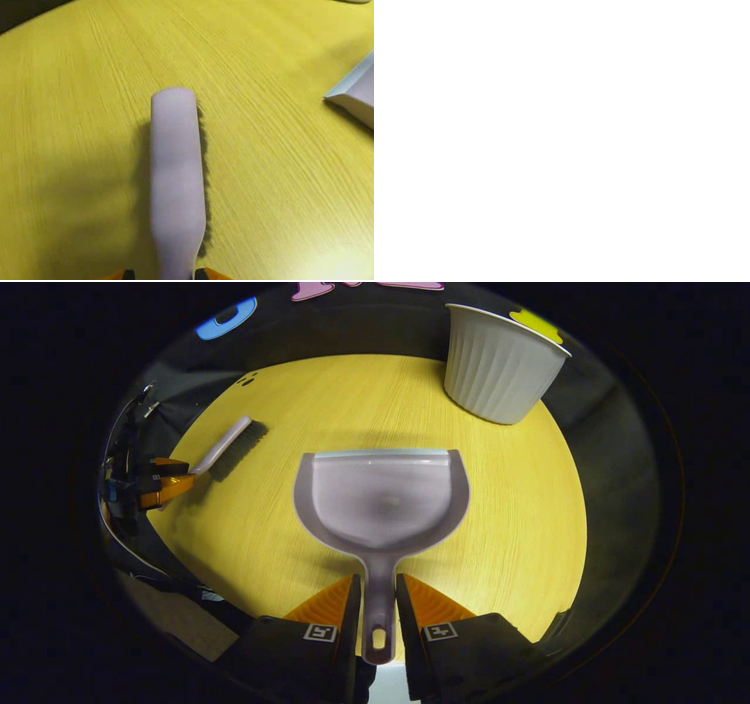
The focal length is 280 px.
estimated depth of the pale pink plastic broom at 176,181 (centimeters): 15.7
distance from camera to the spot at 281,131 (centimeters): 23.3
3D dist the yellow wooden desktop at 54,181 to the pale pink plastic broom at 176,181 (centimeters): 13.2
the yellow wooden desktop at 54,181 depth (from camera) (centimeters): 22.4
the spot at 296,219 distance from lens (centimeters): 18.9
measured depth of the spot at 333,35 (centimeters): 30.5
